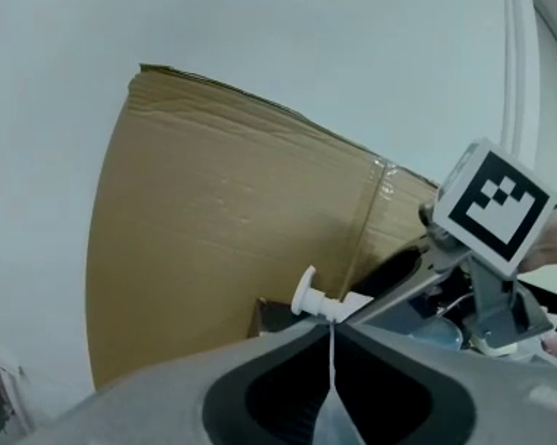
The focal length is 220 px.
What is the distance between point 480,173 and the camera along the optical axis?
93 millimetres

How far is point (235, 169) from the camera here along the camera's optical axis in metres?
0.227

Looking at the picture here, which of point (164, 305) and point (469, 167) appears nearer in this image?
point (469, 167)

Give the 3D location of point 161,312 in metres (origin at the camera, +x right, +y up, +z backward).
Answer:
(-0.135, -0.100, -0.241)

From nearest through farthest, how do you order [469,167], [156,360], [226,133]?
[469,167]
[226,133]
[156,360]

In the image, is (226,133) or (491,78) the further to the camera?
(491,78)

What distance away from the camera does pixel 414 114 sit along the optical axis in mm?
259

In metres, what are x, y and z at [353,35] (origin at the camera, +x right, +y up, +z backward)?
(0.089, 0.261, -0.238)

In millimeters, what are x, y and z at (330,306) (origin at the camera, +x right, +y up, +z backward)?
(48, -82, -202)

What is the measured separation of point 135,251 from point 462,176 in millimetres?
298

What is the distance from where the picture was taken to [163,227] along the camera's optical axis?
0.754 ft

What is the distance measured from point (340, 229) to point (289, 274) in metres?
0.077

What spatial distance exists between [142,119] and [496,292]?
34.2 centimetres

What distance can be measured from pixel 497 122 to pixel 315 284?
47.6cm

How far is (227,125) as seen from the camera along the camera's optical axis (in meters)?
0.220

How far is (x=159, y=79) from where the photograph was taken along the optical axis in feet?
0.665

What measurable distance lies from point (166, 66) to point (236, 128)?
0.102m

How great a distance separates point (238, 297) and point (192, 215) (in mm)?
99

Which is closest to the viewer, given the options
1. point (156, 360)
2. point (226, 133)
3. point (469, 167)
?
point (469, 167)

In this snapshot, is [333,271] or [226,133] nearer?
[226,133]

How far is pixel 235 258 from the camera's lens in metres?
0.239

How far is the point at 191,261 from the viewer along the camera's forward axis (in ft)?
0.774

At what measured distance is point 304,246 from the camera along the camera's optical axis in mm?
242
